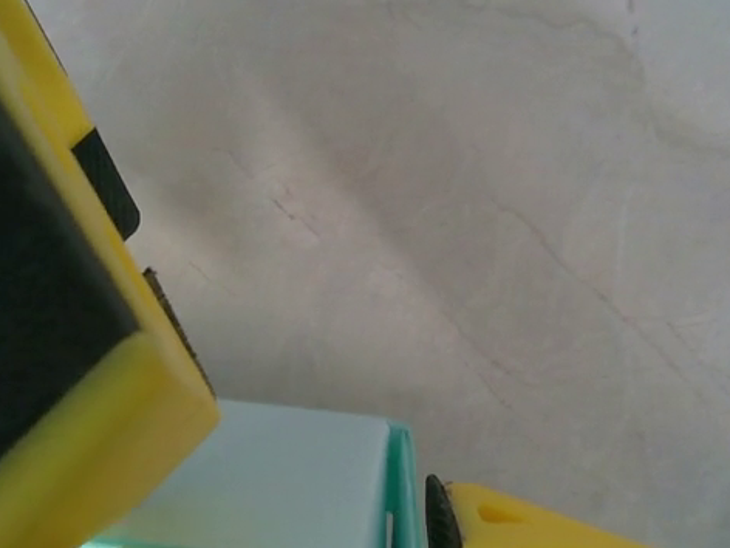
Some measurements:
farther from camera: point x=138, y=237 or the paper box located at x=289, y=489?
Point x=138, y=237 is further away.
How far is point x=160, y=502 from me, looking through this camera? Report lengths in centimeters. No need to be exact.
It's roughly 7cm from the lens.
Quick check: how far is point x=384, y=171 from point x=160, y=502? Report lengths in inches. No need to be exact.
Approximately 4in.
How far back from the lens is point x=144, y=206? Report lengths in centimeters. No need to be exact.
Close to 17cm.
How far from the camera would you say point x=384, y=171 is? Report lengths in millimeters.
That's 164mm.
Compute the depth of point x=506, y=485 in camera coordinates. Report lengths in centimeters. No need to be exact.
14cm or so.
